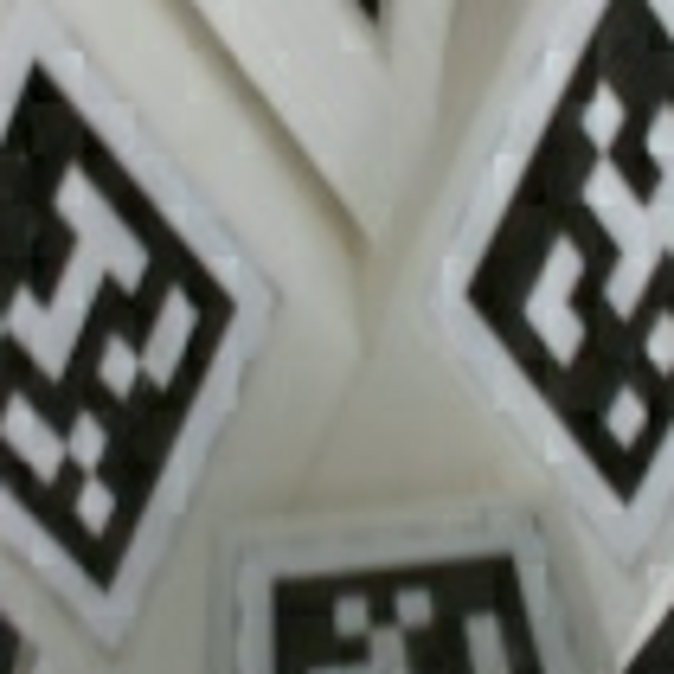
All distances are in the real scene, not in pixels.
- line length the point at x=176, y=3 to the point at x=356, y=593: 32 mm
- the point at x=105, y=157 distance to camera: 81 mm
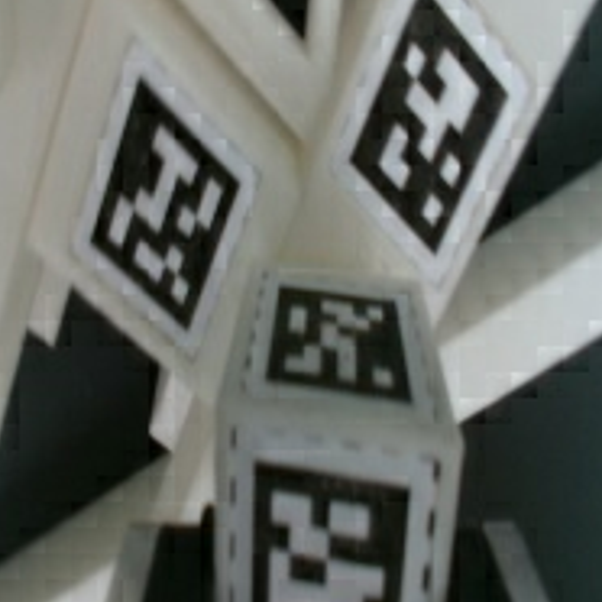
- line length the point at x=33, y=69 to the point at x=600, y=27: 186 mm
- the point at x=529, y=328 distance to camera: 185 mm
